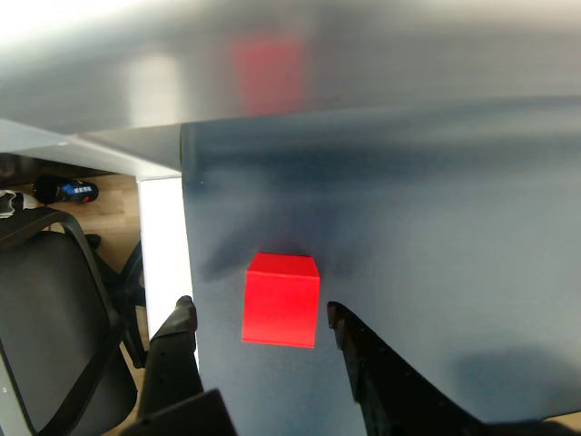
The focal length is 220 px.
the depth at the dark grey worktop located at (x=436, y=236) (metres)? 0.153 m.
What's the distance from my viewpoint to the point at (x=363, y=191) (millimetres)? 154 mm.
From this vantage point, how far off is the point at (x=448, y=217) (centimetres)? 15.2 cm.
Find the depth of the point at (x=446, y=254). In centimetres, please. 15.3 cm.
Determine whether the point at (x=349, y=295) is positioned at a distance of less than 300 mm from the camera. Yes.
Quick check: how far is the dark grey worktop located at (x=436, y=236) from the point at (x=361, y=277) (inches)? 2.3 in.
